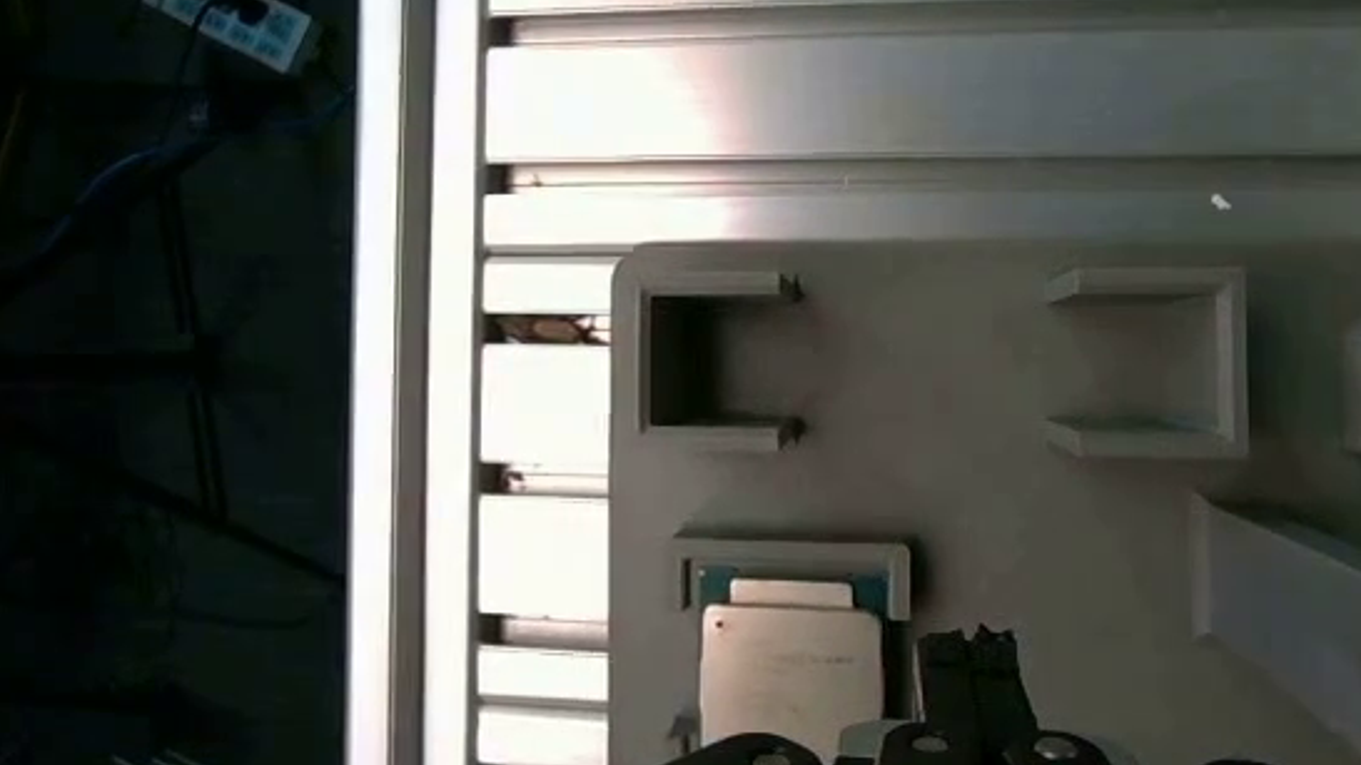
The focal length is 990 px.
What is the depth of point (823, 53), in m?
0.252
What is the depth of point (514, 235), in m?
0.261
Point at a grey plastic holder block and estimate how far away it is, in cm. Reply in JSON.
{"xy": [1160, 332], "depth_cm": 23.2}
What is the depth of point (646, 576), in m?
0.249
